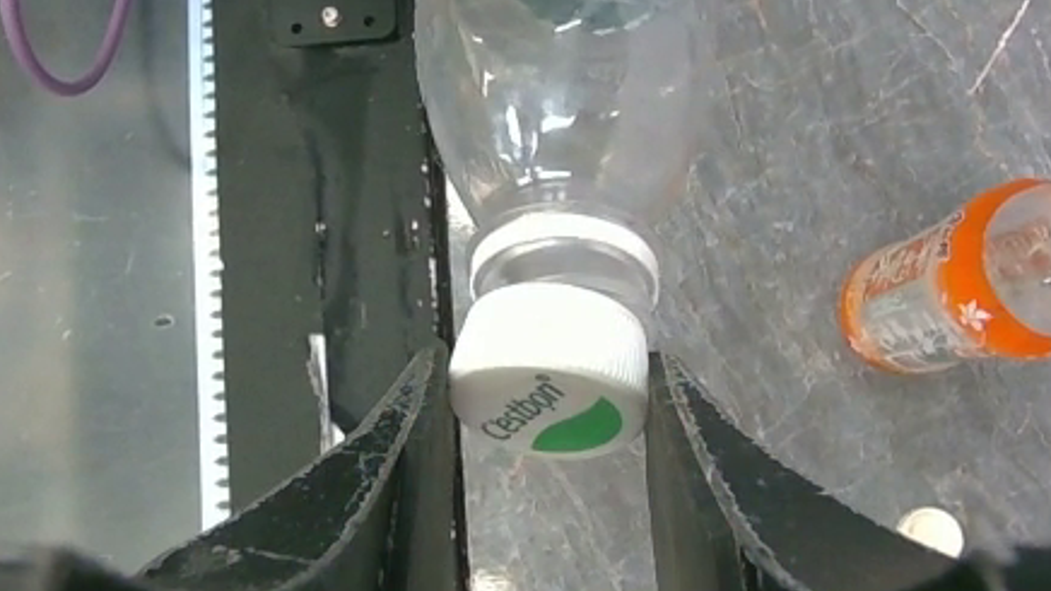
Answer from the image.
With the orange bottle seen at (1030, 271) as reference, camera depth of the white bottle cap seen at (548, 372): closer.
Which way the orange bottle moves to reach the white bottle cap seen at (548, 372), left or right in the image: left.
